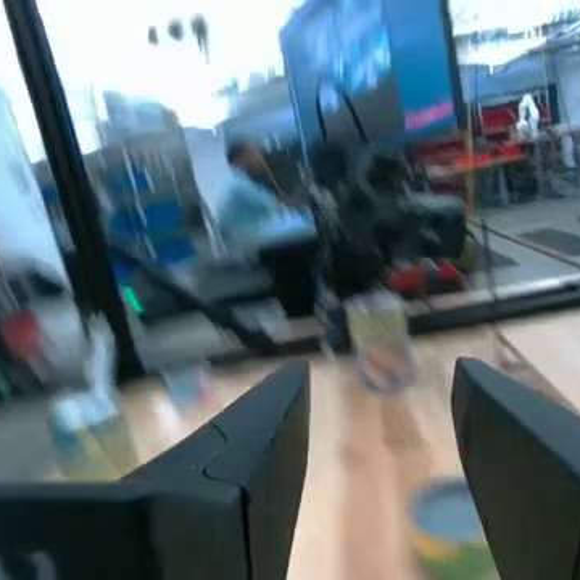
**Compute the lateral displacement of the can at (447, 516) from the center of the fingertips.
Options: right by 2.5 inches | left by 2.5 inches**
right by 2.5 inches

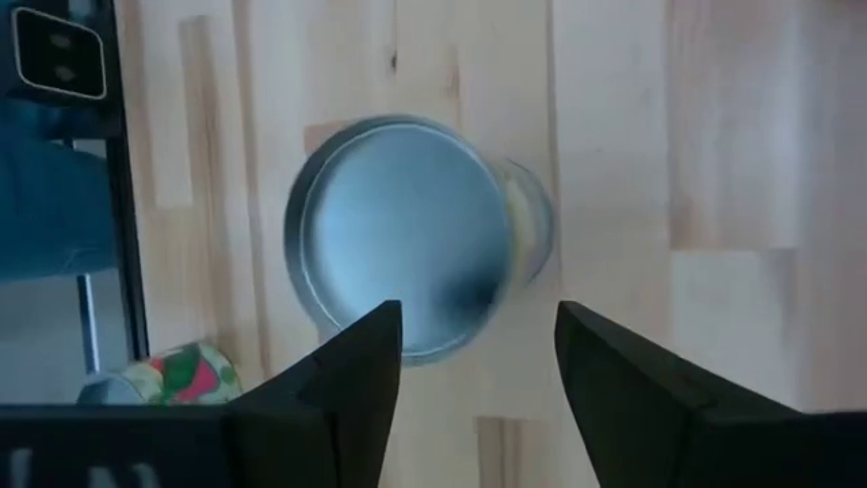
**Compute the lateral displacement of the silvery-topped can from the center of the fingertips.**
left by 0.8 inches

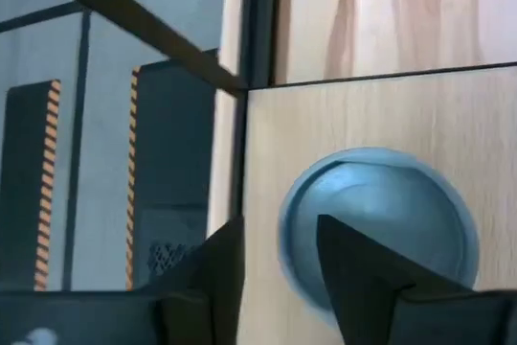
**Compute the lateral displacement of the board at (478, 125) from the center of the fingertips.
Options: right by 3.1 inches | left by 3.1 inches**
right by 3.1 inches

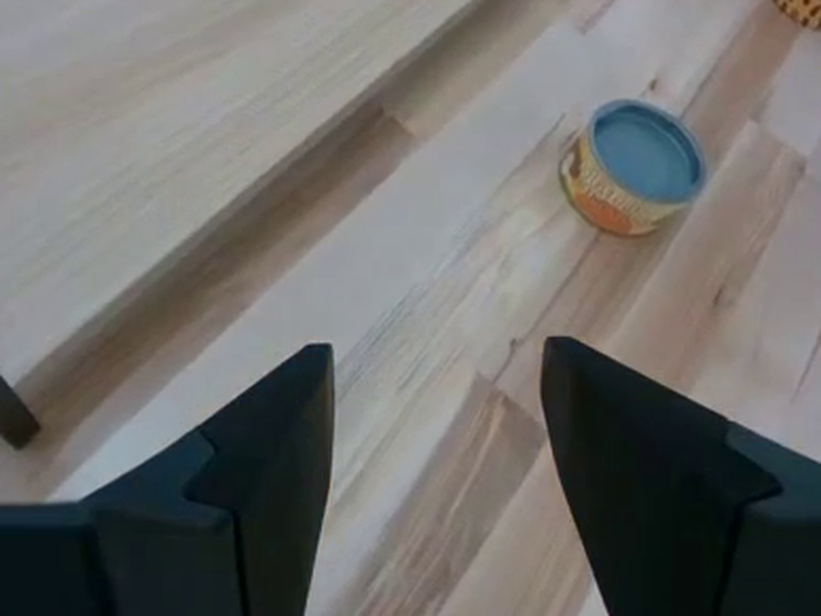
**Compute the lateral displacement of the orange-labelled can at (633, 166) from the center of the fingertips.
Options: right by 4.7 inches | left by 4.7 inches**
right by 4.7 inches

